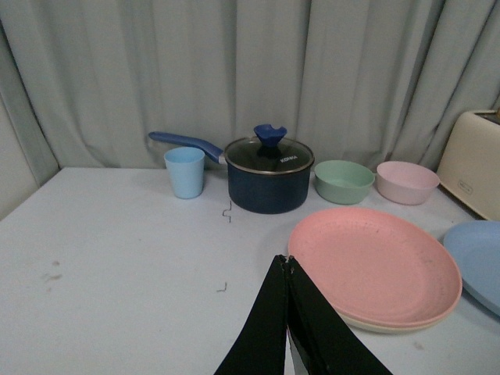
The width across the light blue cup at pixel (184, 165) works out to 6 centimetres.
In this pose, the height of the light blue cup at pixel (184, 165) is 9 centimetres.
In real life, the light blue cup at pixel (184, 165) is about 10 centimetres long.
